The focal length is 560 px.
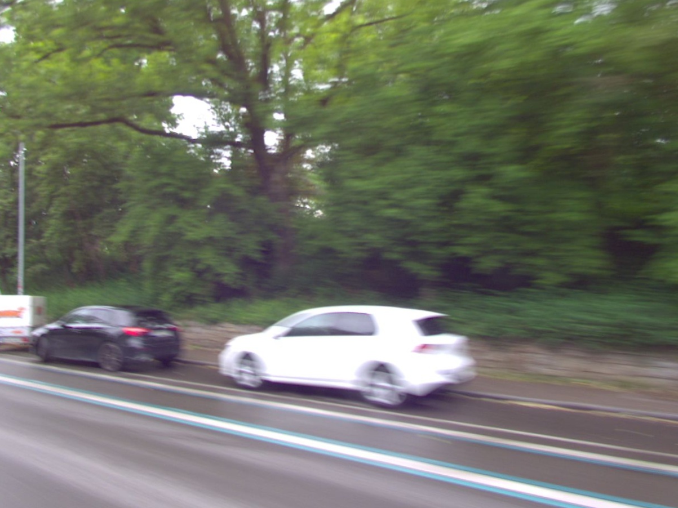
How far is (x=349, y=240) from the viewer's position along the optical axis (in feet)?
44.1

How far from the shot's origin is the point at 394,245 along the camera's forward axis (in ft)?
41.4

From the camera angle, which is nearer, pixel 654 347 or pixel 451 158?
pixel 654 347

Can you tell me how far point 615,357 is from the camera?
10383 millimetres

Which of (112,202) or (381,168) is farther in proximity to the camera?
(112,202)

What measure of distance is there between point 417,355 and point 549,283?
20.5ft

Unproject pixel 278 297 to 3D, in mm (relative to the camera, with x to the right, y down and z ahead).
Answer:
(-1950, 1337, 17653)

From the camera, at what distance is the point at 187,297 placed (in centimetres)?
1658

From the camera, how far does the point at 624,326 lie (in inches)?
404

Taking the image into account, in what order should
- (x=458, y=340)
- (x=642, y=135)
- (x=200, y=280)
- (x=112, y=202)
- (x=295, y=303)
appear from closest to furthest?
(x=458, y=340)
(x=642, y=135)
(x=295, y=303)
(x=200, y=280)
(x=112, y=202)

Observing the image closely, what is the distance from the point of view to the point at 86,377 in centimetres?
1105

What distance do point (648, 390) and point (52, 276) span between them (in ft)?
72.0

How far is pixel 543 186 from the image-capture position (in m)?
12.1

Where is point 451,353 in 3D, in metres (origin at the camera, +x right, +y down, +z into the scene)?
(1.66, 1.47, 8.72)

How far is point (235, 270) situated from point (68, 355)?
18.0 feet

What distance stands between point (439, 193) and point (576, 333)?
3.54 m

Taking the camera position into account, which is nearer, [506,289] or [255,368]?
[255,368]

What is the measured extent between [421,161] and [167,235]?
842 centimetres

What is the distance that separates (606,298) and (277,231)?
922cm

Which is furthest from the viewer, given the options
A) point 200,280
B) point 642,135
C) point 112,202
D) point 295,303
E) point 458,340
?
point 112,202

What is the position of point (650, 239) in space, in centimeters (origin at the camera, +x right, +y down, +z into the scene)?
(629, -26, 1260)

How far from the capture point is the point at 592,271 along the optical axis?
11.4m

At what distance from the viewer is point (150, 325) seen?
11825 mm
